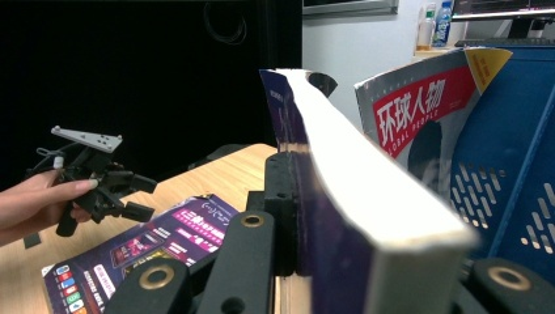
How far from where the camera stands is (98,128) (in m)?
1.327

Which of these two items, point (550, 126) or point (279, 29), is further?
point (279, 29)

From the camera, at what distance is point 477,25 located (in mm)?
1606

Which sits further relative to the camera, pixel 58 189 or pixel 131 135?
pixel 131 135

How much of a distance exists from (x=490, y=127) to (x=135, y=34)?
1413 millimetres

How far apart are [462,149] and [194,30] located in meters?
1.453

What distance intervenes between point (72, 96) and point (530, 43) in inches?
80.48

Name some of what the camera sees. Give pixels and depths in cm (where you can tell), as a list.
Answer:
- book (340, 189)
- rack (517, 164)
- red banner (424, 105): 25.2 cm

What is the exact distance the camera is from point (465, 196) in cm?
36.8

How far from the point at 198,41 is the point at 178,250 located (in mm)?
1365

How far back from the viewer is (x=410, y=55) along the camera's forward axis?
1.384 m

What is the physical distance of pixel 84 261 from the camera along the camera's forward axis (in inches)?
15.29

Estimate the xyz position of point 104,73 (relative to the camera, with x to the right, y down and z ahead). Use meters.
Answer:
(-0.767, -0.370, 1.256)

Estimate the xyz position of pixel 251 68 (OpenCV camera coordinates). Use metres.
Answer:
(-0.153, -0.550, 1.772)

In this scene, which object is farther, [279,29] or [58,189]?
[279,29]

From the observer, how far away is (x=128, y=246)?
408mm

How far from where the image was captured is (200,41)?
1512mm

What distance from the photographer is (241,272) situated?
0.203 ft
